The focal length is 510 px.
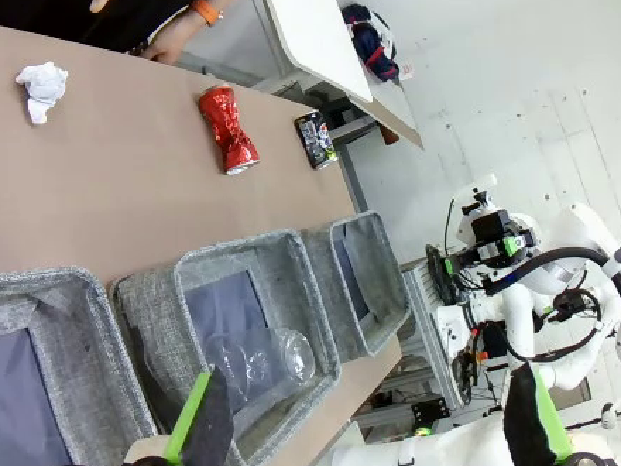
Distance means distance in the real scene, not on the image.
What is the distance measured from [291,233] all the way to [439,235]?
9.823 ft

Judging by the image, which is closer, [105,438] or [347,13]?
[105,438]

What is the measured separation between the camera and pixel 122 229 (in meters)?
0.525

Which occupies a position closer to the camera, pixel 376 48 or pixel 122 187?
pixel 122 187

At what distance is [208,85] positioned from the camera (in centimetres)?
76.7

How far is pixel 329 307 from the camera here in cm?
78.0

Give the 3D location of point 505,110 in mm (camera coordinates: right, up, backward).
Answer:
(1313, 834, -3237)

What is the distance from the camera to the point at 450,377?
189.9 centimetres

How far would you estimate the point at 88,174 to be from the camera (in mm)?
504

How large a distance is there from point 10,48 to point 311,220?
613mm

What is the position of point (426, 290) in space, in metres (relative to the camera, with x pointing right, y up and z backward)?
(0.444, -0.218, -1.921)

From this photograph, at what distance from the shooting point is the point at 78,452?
376 mm

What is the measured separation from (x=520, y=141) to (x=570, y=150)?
1.163 ft

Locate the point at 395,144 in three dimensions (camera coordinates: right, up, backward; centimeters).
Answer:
(60.2, 62.9, -357.7)

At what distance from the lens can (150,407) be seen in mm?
468

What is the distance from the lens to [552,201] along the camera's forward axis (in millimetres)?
3181

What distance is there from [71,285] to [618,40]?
3590mm

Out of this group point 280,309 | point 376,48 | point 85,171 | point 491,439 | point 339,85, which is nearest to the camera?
point 85,171

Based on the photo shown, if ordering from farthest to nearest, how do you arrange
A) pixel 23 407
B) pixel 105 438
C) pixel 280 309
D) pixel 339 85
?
pixel 339 85, pixel 280 309, pixel 105 438, pixel 23 407

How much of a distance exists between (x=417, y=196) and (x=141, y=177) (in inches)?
123.46

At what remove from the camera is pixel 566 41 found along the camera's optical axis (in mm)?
2994

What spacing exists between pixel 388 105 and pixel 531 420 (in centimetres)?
249.0

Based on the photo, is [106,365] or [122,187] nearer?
[106,365]
